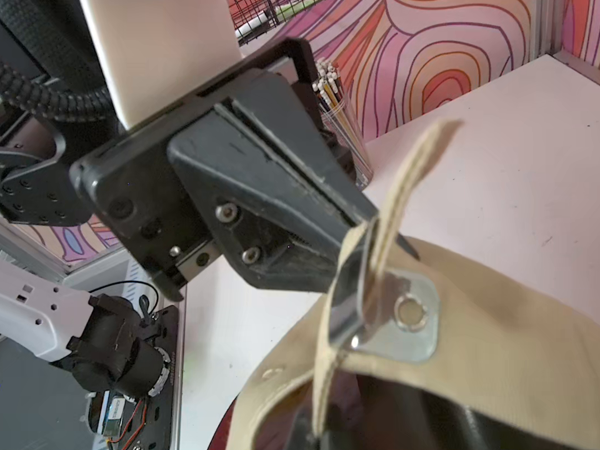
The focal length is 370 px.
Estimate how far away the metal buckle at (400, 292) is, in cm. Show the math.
Real size ~ 2.4 cm
Edge pixels: (337, 278), (439, 301)
Size in pixels = sqrt((439 - 337)**2 + (301 - 278)**2) = 105 px
Depth = focal length * real size / size in pixels = 370 * 2.4 / 105 = 8.5 cm
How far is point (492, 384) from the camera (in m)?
0.078
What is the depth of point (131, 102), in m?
0.126
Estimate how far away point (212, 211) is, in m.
0.133
